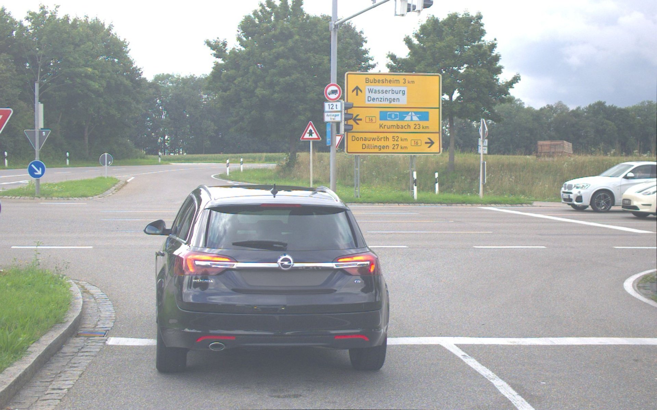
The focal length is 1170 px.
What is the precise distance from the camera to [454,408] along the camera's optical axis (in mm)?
8030

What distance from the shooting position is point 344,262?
8464 mm

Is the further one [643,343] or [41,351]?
[643,343]

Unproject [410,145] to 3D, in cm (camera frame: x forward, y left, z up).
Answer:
(4053, -292, 190)

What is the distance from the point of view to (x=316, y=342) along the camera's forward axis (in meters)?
8.34

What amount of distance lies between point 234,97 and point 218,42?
370 cm

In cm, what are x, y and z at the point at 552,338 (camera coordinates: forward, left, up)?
(1171, -226, -136)

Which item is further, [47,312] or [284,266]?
[47,312]

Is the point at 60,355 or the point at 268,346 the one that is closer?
the point at 268,346

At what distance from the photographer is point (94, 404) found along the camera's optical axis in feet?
26.0

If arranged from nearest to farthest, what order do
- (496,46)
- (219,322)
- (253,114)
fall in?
1. (219,322)
2. (496,46)
3. (253,114)

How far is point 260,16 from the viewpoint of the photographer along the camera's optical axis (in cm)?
7150

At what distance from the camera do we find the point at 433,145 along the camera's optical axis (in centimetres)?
4064

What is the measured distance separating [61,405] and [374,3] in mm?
32684

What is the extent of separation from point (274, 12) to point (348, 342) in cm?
6337

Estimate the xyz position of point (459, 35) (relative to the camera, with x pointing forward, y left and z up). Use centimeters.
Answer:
(5658, -644, 793)

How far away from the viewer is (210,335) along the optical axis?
27.3 feet

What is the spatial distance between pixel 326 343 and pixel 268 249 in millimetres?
794

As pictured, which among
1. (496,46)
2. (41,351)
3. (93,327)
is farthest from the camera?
(496,46)

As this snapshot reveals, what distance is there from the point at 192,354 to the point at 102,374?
74 centimetres

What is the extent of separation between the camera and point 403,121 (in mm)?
40520

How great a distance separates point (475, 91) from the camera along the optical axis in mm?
56241

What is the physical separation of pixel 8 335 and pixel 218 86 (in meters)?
62.1
